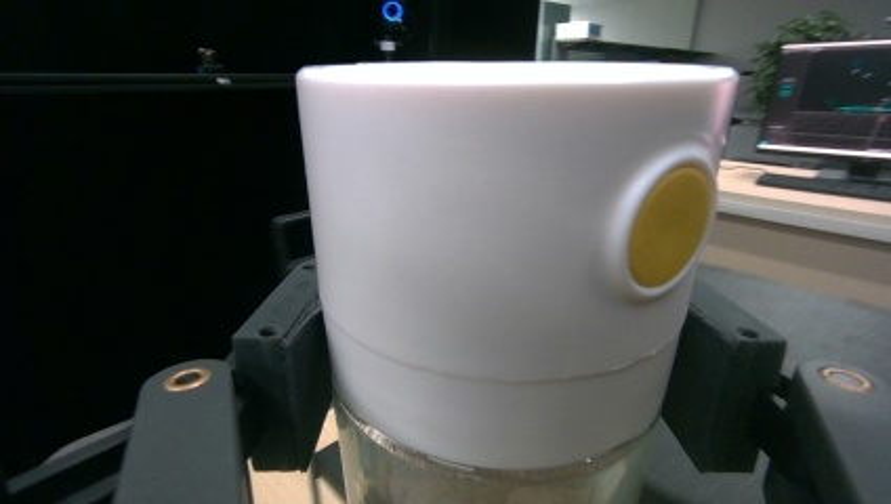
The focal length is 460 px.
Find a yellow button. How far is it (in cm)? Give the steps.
Location: (675, 206)
Edges: (640, 284), (698, 168)
Apparent size = √((698 − 640)² + (284 − 168)²) = 130 px
Real size ≈ 1.5 cm
Depth = focal length × real size ÷ apparent size = 460 × 1.5 ÷ 130 = 5.3 cm
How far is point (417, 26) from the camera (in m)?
1.297
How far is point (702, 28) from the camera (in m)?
3.783
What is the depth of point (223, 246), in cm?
123.0
